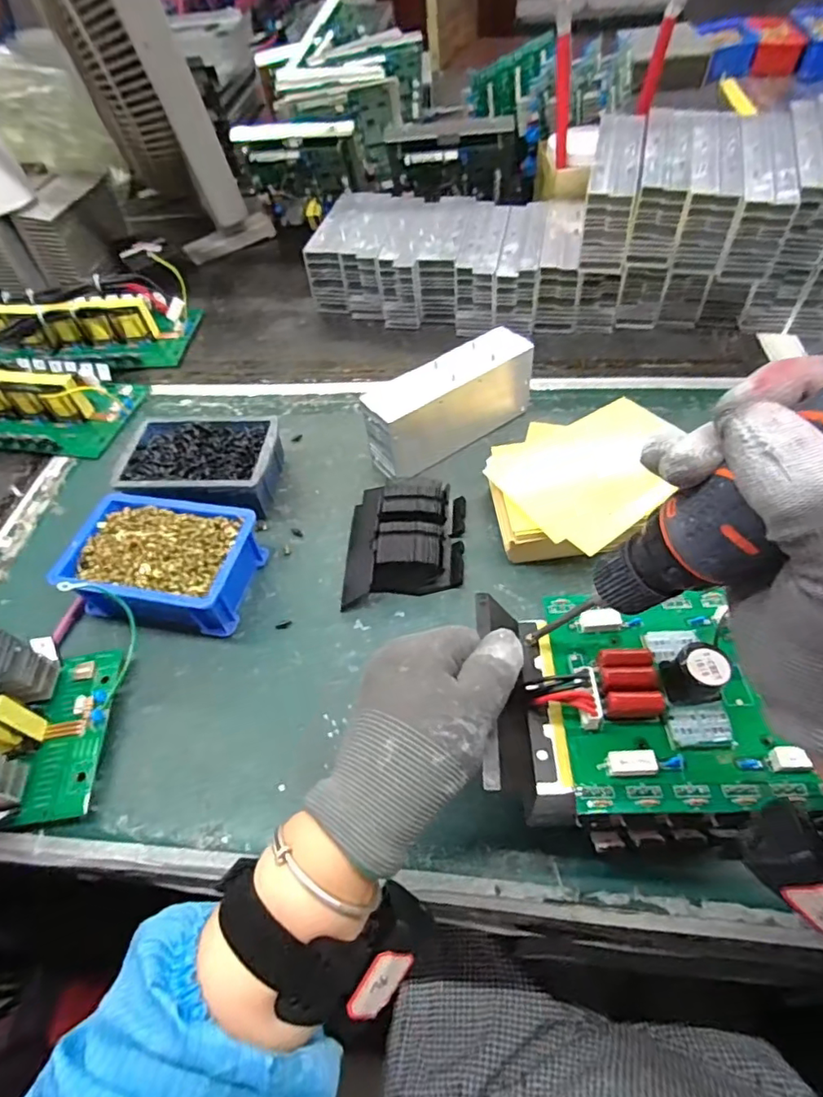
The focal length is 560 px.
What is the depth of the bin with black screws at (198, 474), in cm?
54.4
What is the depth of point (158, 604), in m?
0.449
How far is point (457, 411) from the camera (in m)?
0.521
